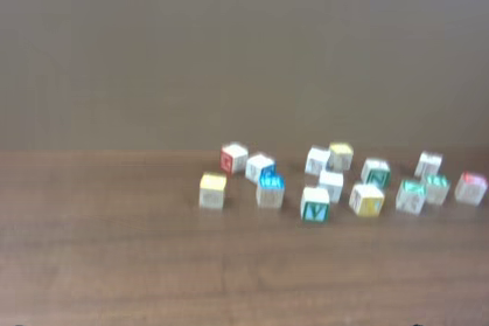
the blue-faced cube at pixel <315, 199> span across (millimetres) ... 34
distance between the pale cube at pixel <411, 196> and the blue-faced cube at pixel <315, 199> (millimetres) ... 138
